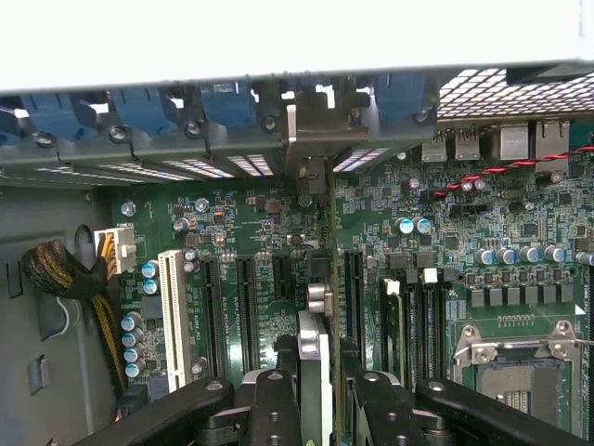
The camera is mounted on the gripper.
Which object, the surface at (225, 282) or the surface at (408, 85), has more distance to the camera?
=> the surface at (225, 282)
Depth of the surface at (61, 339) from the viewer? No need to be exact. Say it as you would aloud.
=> seven inches
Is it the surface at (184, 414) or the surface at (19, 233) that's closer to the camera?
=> the surface at (184, 414)
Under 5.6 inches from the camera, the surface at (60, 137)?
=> yep
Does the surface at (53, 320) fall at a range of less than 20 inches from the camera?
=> yep
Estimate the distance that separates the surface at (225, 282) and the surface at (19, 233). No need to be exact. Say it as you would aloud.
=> four inches
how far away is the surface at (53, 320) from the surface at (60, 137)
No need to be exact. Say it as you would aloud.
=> four inches
